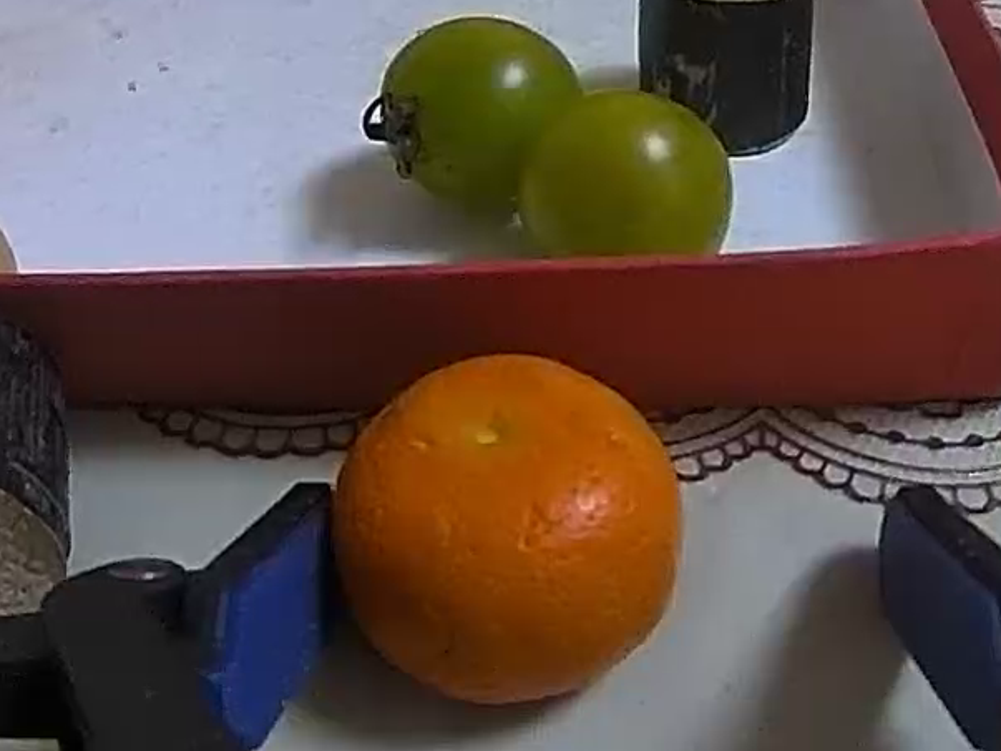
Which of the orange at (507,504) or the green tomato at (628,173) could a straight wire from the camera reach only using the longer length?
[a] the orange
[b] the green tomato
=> b
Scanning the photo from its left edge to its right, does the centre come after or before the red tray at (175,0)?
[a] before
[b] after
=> b
